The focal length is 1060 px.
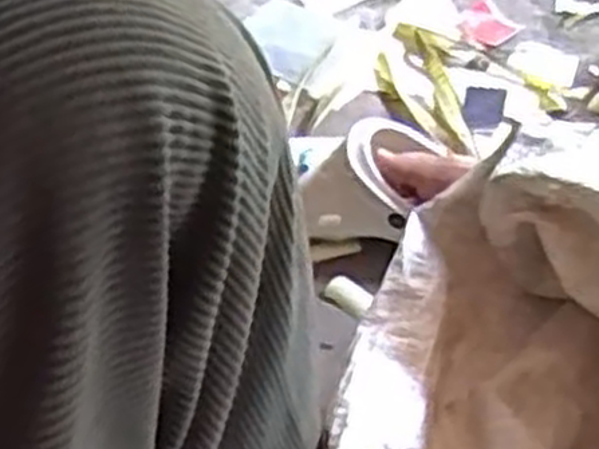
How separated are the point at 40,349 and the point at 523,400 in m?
0.377

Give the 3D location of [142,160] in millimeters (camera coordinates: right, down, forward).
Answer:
(-37, -15, 253)

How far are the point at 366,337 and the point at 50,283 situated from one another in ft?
1.203

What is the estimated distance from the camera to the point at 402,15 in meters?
1.109

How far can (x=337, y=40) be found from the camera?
42.24 inches

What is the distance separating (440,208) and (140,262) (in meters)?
0.438

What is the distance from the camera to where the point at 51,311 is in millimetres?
253

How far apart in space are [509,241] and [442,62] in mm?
483

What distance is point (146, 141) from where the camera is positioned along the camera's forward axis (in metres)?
0.252

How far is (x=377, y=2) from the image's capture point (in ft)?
3.707

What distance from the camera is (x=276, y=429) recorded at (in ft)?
1.484

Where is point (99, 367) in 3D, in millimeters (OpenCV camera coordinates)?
(-52, 37, 275)

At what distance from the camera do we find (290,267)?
15.31 inches

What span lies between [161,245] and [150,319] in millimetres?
24

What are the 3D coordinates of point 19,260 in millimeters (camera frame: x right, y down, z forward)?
(-65, 8, 248)

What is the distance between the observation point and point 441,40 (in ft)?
3.530

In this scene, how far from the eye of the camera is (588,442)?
0.581 m
